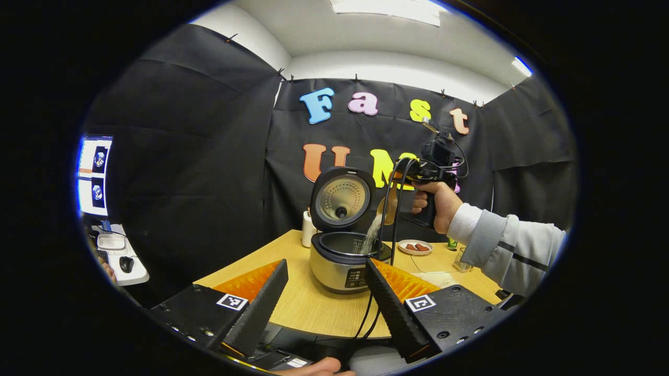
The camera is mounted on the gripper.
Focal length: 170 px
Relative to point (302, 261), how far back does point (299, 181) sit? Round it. 21 inches
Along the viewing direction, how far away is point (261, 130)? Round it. 43 inches
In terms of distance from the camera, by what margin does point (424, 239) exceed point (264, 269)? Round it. 39 inches
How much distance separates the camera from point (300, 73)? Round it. 47 inches
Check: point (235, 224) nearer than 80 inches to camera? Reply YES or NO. YES
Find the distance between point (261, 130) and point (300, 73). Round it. 32 inches
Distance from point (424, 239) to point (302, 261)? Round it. 38 inches
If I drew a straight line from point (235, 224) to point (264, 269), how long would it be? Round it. 42 inches
